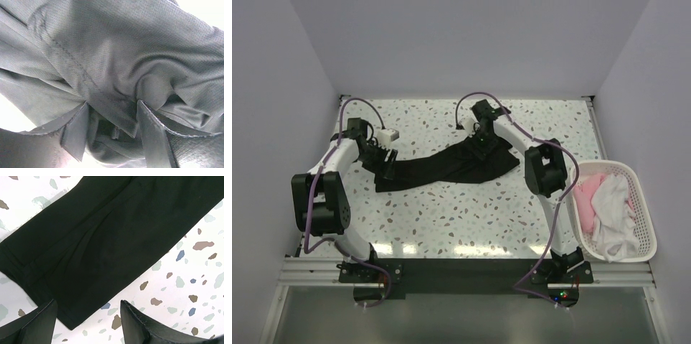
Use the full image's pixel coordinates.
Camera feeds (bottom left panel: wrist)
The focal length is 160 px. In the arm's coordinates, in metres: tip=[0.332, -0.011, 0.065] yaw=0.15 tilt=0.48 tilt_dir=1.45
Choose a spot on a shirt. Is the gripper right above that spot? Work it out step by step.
Shirt: pixel (98, 246)
Going straight down, the gripper lands at: (83, 280)
Error right in the picture: about 0.017 m
Error up in the picture: about 0.041 m
Picture right, in the arm's axes = (cos(yaw), sin(yaw)) = (cos(0.15), sin(0.15)) = (0.989, 0.149)
Picture up, in the arm's axes = (-sin(yaw), cos(yaw)) = (-0.149, 0.989)
Move = error right * picture right + error up * picture up = 0.017 * (0.989, 0.149) + 0.041 * (-0.149, 0.989) = (0.011, 0.043) m
Target = tip + move = (0.332, -0.011) + (0.011, 0.043) = (0.343, 0.032) m
Length of the move = sqrt(0.011^2 + 0.043^2) = 0.044 m
Lined up (within 0.02 m)? 0.044 >= 0.02, so no
